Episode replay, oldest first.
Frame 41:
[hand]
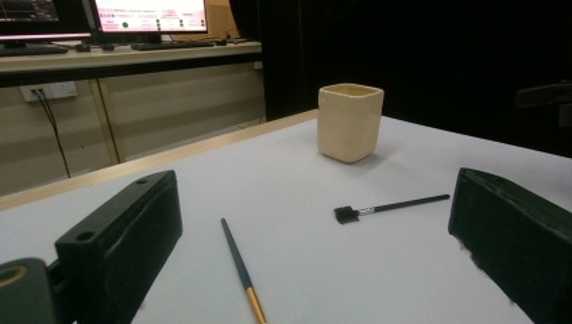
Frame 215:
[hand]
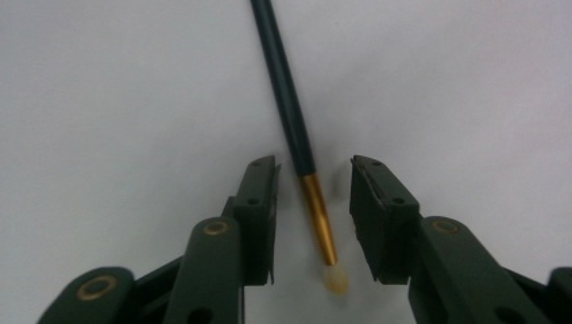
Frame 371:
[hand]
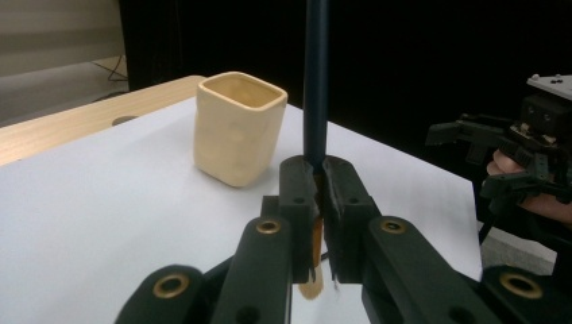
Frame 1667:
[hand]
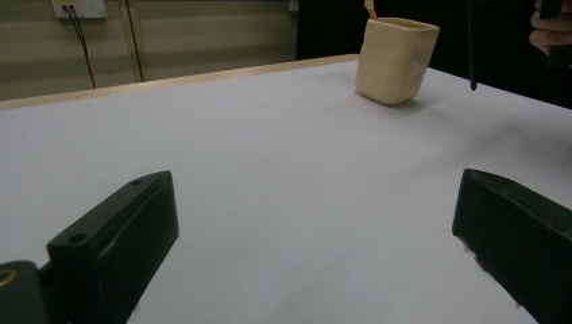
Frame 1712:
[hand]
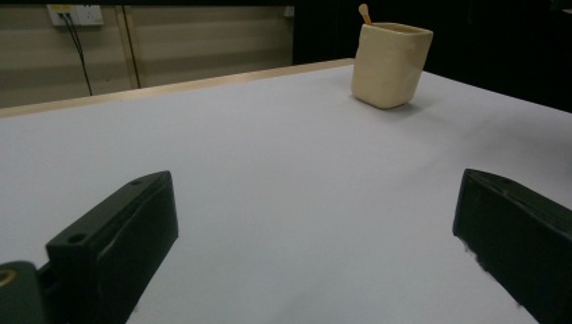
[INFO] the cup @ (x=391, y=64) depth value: 404 mm
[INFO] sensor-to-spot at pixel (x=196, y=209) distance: 239 mm
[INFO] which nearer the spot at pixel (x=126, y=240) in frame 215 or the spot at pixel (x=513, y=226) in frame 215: the spot at pixel (x=126, y=240) in frame 215
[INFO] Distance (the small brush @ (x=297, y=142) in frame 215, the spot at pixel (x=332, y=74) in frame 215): 29 mm
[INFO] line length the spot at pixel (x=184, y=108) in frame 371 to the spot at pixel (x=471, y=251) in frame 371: 464 mm
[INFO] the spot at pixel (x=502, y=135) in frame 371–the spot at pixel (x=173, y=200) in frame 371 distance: 370 mm
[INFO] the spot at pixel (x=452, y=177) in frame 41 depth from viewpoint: 435 mm
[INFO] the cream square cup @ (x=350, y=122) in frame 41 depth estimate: 435 mm
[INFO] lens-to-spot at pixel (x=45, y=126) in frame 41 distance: 1186 mm
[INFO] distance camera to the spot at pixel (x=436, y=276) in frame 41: 265 mm
